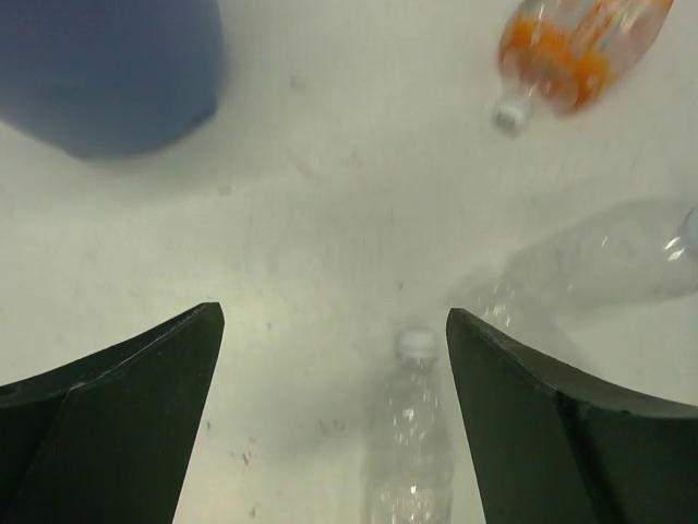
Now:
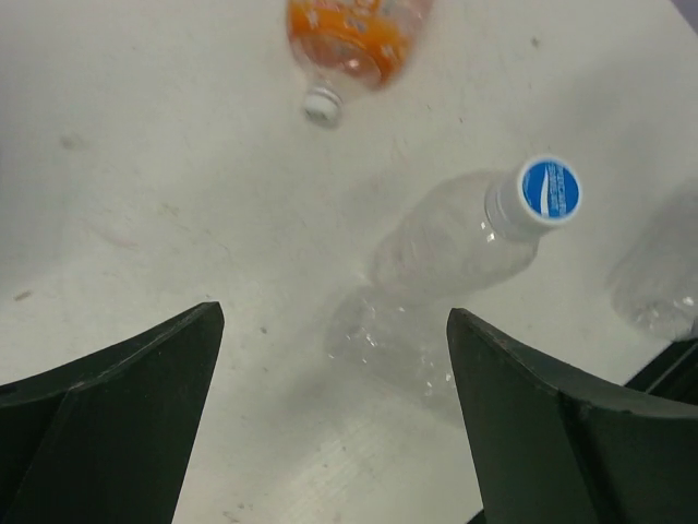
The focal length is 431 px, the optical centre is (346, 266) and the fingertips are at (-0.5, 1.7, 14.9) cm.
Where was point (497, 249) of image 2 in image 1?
[673, 269]
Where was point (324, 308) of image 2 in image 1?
[456, 285]
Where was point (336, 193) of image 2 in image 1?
[499, 193]
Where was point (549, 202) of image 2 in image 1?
out of view
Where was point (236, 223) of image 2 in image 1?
[405, 189]
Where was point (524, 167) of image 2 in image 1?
out of view
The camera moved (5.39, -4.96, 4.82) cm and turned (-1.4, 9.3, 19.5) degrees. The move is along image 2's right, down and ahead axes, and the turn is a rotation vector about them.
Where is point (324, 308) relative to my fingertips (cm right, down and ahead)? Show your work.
In image 1: (456, 285)
Lens distortion: small
With the camera's turn undone = (456, 285) rotated by (1.4, -9.3, -19.5) degrees = (383, 249)
Parallax in x = 383 - 324 = 59 px
Pixels from centre = 383 - 346 = 37 px
Depth = (focal length * move right - pixels from centre * move ahead) / parallax = (431 * 5.39 - 37 * 4.82) / 59 = (2323.09 - 178.34) / 59 = 2144.75 / 59 = 36.4 cm
Right of the camera = (x - centre x) * depth / focal length = (324 - 346) * 36.4 / 431 = -1.9 cm
Down from the camera = (y - centre y) * depth / focal length = (308 - 266) * 36.4 / 431 = 3.5 cm
From the fingertips = (right, down, depth) - fingertips = (-1.9, 3.5, 36.4) - (-0.5, 1.7, 14.9) = (-1.4, 1.8, 21.5) cm
If I closed now, would that point be between the fingertips? no
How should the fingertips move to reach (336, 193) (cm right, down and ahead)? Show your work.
In image 1: (499, 193)
Lens distortion: small
With the camera's turn undone = (499, 193) rotated by (1.4, -9.3, -19.5) degrees = (393, 151)
Parallax in x = 393 - 336 = 57 px
Pixels from centre = 393 - 346 = 47 px
Depth = (focal length * move right - pixels from centre * move ahead) / parallax = (431 * 5.39 - 47 * 4.82) / 57 = (2323.09 - 226.54) / 57 = 2096.55 / 57 = 36.8 cm
Right of the camera = (x - centre x) * depth / focal length = (336 - 346) * 36.8 / 431 = -0.9 cm
Down from the camera = (y - centre y) * depth / focal length = (193 - 266) * 36.8 / 431 = -6.2 cm
From the fingertips = (right, down, depth) - fingertips = (-0.9, -6.2, 36.8) - (-0.5, 1.7, 14.9) = (-0.4, -7.9, 21.9) cm
If I closed now, would that point be between the fingertips? no
